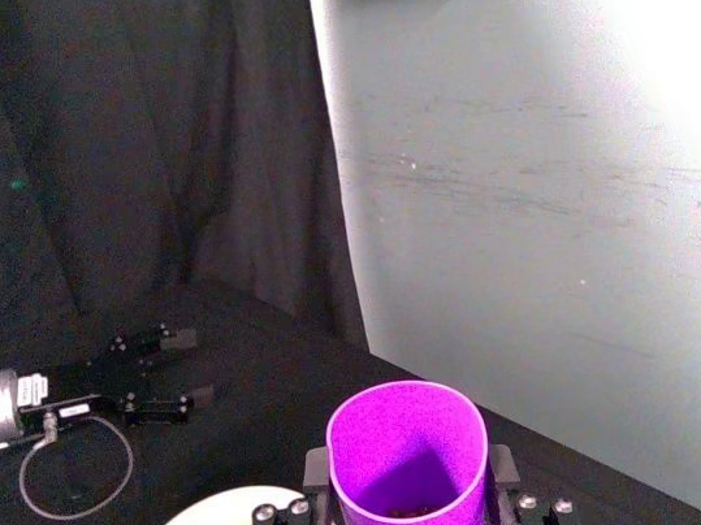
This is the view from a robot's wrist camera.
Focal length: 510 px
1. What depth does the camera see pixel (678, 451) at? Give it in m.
Approximately 0.705 m.
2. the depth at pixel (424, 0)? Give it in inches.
Approximately 31.2 in.
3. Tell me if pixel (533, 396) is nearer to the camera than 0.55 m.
No.
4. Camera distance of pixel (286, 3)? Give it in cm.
Approximately 89.3 cm.
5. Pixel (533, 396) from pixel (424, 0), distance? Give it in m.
Approximately 0.674 m.
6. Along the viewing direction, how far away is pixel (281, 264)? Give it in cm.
Approximately 104.6 cm.
